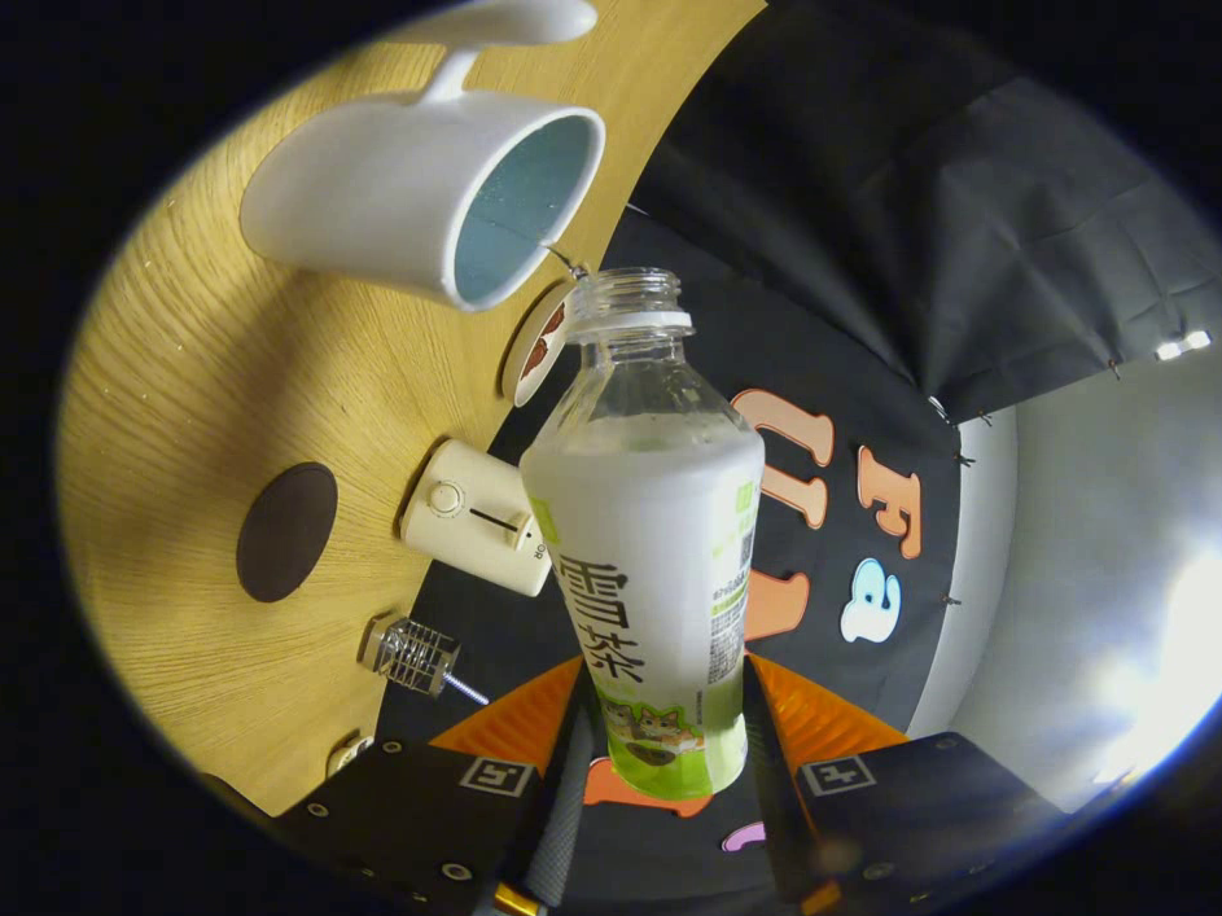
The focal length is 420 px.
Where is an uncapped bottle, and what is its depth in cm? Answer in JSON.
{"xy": [648, 544], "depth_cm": 8.0}
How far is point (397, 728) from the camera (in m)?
0.44
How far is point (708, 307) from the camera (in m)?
0.89
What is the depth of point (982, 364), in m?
1.06
